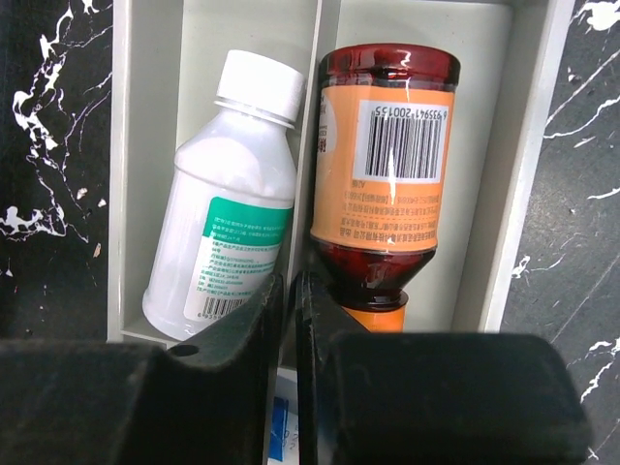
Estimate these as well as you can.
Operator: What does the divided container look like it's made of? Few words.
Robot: Light grey plastic
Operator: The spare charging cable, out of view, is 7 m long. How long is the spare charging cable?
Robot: The spare charging cable is 7 m long.
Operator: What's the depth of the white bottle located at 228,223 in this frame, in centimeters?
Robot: Around 12.3 cm.
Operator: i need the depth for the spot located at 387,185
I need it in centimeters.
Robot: Around 11.4 cm.
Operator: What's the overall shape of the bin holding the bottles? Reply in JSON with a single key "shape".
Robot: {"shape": "rectangular"}
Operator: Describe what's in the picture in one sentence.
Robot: A white bottle with a green and white label and a dark reddish-brown bottle with an orange label lie in a divided light grey bin on a black marbled surface, with dark gripper fingers in the foreground.
